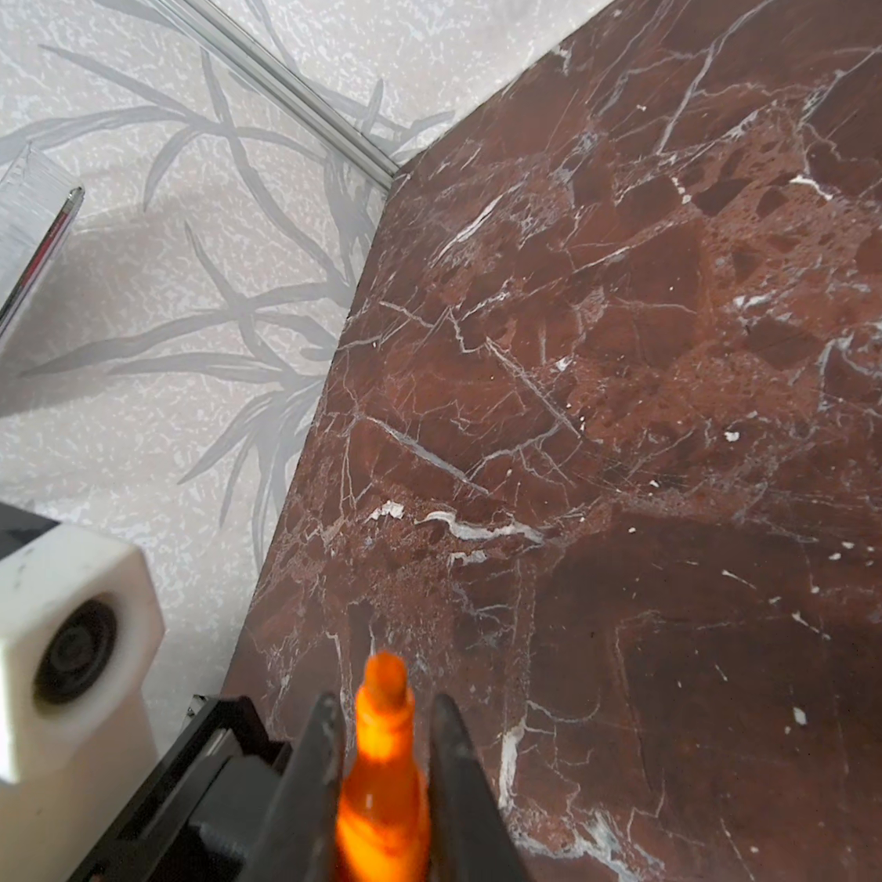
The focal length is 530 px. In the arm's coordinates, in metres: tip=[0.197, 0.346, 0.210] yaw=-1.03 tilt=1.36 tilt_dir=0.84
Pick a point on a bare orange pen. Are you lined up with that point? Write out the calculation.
Bare orange pen: pixel (383, 831)
Spot straight below the gripper: (831, 818)
Error right in the picture ≈ 0.021 m, after correcting for the viewing angle (in raw pixels, the point is left of the landing spot)
Error up in the picture ≈ -0.018 m
Picture right, in the arm's axes = (cos(yaw), sin(yaw)) = (cos(-1.03), sin(-1.03)) = (0.515, -0.857)
Picture up, in the arm's axes = (-sin(yaw), cos(yaw)) = (0.857, 0.515)
Move = error right · picture right + error up · picture up = 0.021 · (0.515, -0.857) + (-0.018) · (0.857, 0.515) = (-0.005, -0.027) m
Goal = tip + move = (0.197, 0.346) + (-0.005, -0.027) = (0.192, 0.319) m
Length of the move = √((-0.005)² + (-0.027)²) = 0.027 m
Lined up (within 0.02 m)? 0.027 ≥ 0.02, so no
